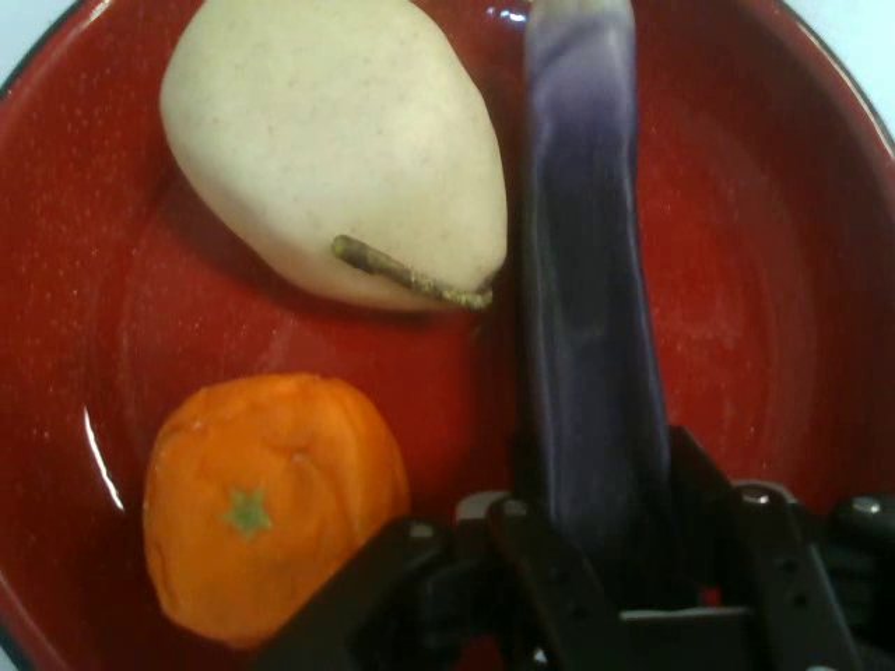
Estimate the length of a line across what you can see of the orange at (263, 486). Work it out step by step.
Real span ~ 5.8 cm
Edge pixels: (152, 586), (364, 397)
Apparent span = sqrt((364 - 152)**2 + (586 - 397)**2) = 284 px
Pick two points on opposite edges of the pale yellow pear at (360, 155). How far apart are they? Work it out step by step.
Real span ~ 7.7 cm
Edge pixels: (174, 155), (499, 155)
Apparent span = 499 - 174 = 325 px
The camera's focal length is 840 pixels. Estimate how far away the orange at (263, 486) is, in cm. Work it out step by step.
Distance from the camera = focal length * real span / apparent span = 840 * 5.8 / 284 = 17.2 cm
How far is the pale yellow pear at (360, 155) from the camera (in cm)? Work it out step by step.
Distance from the camera = focal length * real span / apparent span = 840 * 7.7 / 325 = 19.9 cm
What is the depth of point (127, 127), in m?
0.231
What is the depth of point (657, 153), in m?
0.249
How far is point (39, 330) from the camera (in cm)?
21.4
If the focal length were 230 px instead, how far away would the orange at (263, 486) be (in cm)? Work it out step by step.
Distance from the camera = focal length * real span / apparent span = 230 * 5.8 / 284 = 4.7 cm
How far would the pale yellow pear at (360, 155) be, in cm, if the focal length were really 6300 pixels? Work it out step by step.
Distance from the camera = focal length * real span / apparent span = 6300 * 7.7 / 325 = 149.3 cm
